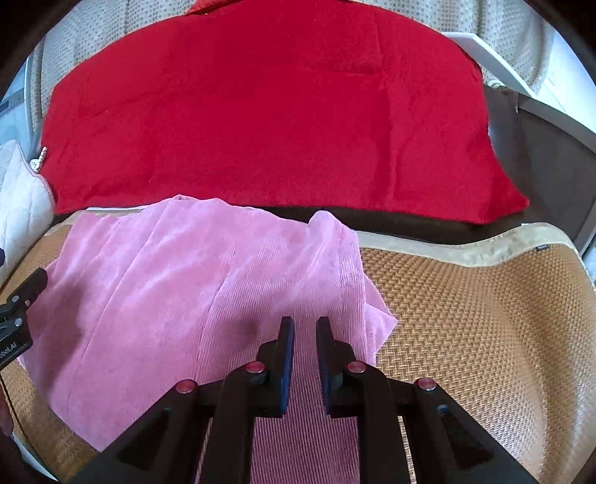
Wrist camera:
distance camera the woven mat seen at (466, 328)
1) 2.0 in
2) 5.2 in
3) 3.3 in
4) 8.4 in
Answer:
4)
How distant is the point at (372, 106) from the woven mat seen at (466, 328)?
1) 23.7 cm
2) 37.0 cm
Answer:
2)
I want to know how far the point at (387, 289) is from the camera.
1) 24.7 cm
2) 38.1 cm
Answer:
1)
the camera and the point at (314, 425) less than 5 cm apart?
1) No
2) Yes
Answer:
1)
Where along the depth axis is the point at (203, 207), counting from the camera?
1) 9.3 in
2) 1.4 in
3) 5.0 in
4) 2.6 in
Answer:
1)
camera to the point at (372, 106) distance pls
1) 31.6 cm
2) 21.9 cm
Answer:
1)
